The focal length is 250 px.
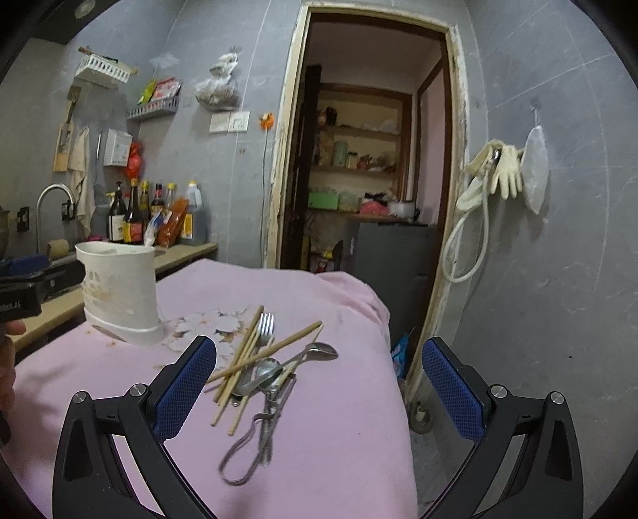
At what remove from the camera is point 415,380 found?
3.399ft

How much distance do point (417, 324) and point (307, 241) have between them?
3.744 ft

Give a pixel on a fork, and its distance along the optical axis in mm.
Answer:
(265, 325), 383 mm

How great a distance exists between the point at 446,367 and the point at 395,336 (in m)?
1.412

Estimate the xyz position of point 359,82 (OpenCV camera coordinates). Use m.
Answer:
(0.397, -1.685, 1.765)

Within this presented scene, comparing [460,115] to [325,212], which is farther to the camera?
[325,212]

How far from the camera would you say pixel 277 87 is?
30.82 inches

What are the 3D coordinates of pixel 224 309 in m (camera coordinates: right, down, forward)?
(-0.164, 0.076, 0.413)

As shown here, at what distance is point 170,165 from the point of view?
884 millimetres

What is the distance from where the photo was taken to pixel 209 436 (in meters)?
0.166

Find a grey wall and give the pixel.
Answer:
[558, 279]

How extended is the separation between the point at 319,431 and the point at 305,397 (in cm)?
4.9

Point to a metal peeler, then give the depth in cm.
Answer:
(263, 423), 19.3 cm

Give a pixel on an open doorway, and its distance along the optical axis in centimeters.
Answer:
(367,159), 205.3 centimeters

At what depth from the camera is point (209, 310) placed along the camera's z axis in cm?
40.4

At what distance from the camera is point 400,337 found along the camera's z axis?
4.491 feet

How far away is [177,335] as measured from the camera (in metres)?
0.307

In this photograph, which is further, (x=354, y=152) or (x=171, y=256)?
(x=354, y=152)

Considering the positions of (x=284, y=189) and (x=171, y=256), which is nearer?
(x=171, y=256)

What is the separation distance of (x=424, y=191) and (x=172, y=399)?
192.5cm

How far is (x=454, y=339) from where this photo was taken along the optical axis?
37.34 inches
